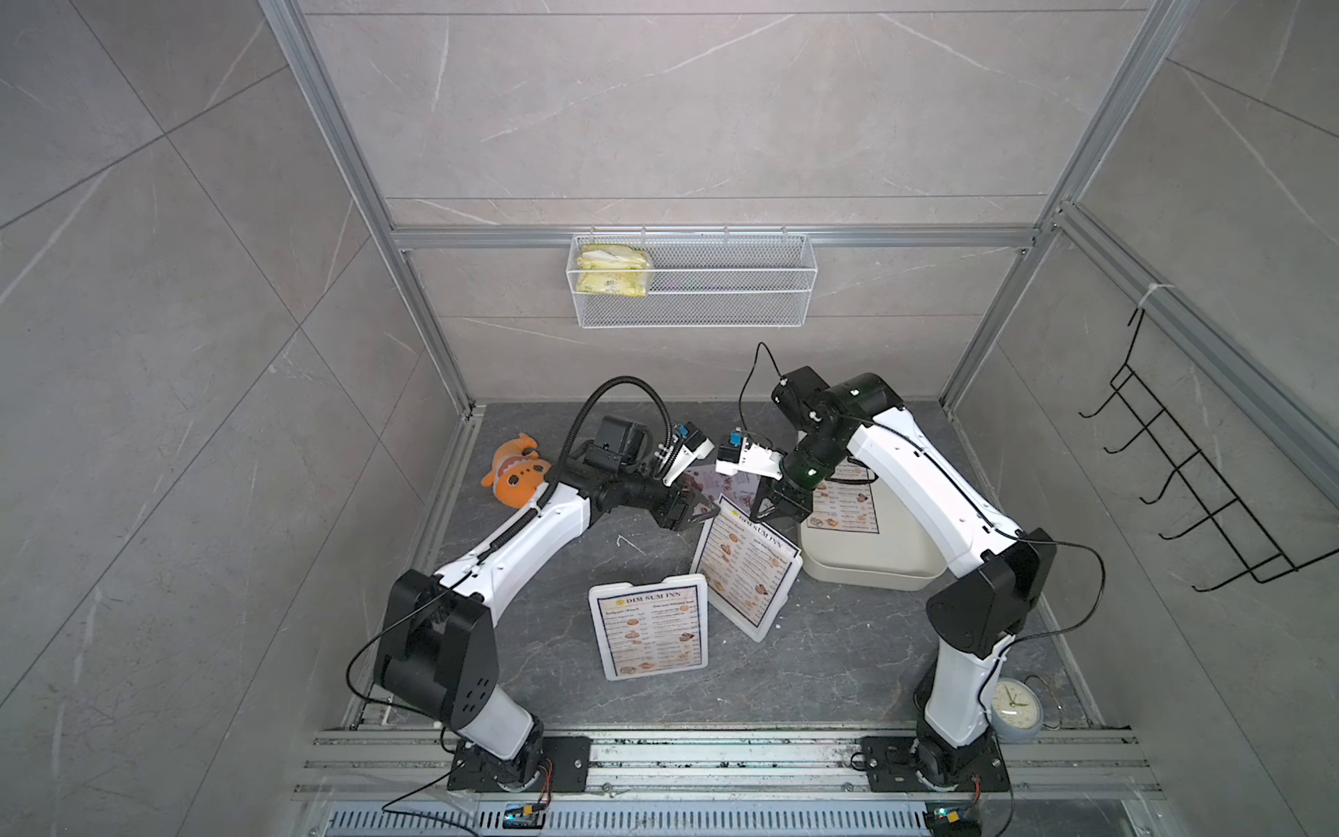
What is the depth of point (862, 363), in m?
1.186
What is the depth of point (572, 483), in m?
0.609
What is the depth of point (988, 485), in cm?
113.6
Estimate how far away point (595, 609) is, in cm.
72.1
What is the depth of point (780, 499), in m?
0.663
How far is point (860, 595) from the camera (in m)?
0.925
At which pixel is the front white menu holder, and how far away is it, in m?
(650, 629), 0.768 m
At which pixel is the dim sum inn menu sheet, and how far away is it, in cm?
(658, 630), 76.9 cm
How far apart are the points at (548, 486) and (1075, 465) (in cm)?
90.6
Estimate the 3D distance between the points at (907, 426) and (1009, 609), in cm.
20.9
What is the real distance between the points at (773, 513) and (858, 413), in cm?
23.2
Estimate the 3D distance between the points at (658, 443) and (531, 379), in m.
0.623
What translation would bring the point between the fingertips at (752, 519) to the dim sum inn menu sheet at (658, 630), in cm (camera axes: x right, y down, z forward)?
-14.0, 16.8, 0.8
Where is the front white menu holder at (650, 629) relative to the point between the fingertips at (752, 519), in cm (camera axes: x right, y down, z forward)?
-15.3, 16.6, 0.6
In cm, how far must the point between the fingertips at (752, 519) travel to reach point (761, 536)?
3.0
